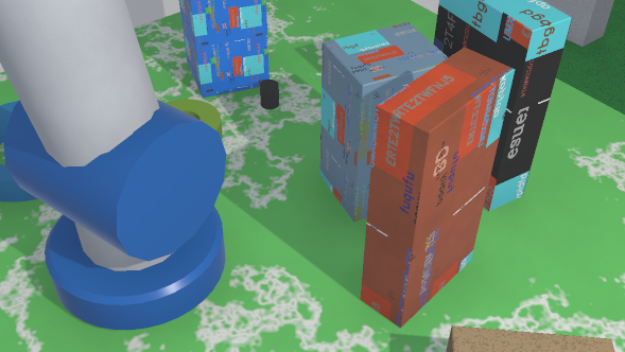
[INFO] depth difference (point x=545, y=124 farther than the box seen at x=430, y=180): 26.4 centimeters
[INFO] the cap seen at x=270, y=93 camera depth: 68.2 centimeters
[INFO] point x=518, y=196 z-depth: 59.8 centimeters
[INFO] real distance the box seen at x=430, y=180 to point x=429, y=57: 13.7 centimeters
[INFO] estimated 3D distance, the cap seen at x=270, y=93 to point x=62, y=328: 29.3 centimeters
